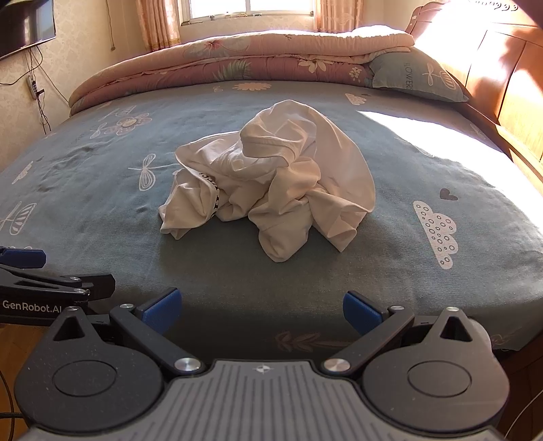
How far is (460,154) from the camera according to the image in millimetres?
469

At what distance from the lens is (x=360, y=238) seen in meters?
0.303

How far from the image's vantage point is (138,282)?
0.274m

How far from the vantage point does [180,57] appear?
91.8 centimetres

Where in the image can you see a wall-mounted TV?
(26,26)

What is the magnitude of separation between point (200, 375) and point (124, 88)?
4.646 ft

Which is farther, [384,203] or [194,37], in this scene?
[194,37]

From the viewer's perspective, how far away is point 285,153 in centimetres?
27.4

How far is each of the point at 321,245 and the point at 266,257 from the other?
6.9 cm

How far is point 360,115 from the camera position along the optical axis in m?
0.606

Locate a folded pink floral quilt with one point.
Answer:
[237, 57]

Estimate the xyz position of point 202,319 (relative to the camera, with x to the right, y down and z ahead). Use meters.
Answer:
(-0.062, 0.092, 0.248)

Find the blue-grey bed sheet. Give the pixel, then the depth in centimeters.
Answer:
(101, 203), 38.7 centimeters

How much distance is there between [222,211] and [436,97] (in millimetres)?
1003

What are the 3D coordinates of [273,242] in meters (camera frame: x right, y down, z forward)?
(0.013, 0.012, 0.286)

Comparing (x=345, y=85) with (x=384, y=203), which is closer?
(x=384, y=203)

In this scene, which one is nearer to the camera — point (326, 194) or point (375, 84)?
point (326, 194)

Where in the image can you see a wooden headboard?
(502, 88)

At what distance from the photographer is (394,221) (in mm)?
321

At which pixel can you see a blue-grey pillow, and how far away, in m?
(417, 78), 0.711 m

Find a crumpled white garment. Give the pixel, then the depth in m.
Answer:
(271, 179), 0.279 m

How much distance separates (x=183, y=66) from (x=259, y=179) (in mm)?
1045

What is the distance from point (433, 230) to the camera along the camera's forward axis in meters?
0.304
